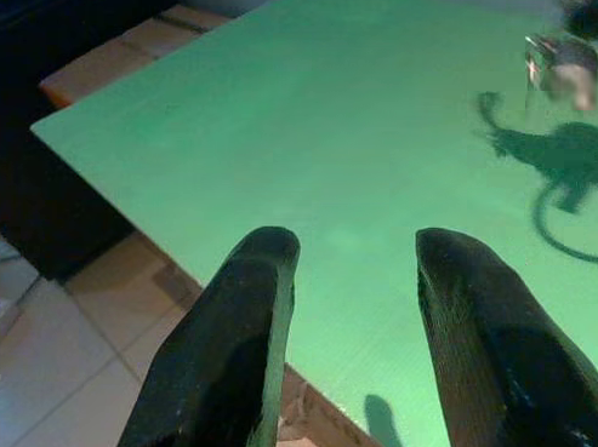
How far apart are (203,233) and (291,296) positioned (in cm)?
27.8

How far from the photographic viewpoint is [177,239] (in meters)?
0.36

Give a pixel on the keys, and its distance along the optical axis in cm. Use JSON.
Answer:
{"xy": [561, 57], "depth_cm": 27.4}

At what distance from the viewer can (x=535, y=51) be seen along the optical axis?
0.29 meters

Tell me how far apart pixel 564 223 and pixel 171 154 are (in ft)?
1.04

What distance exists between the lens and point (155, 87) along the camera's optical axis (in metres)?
0.53

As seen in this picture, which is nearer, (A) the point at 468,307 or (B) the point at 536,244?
(A) the point at 468,307

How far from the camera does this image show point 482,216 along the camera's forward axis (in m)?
0.33

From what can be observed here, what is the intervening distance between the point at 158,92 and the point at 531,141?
1.204 ft

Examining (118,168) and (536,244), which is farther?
(118,168)

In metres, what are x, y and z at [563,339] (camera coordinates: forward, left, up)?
(0.064, -0.035, -0.015)

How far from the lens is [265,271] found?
7.7cm

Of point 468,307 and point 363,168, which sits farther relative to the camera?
point 363,168

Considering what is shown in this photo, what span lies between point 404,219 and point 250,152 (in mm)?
152

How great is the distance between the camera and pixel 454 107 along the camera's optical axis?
0.42m

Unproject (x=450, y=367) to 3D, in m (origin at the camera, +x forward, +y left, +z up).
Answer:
(0.078, -0.024, -0.023)

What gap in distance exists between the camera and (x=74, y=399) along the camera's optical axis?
34.65 inches

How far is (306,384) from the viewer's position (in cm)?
27.9
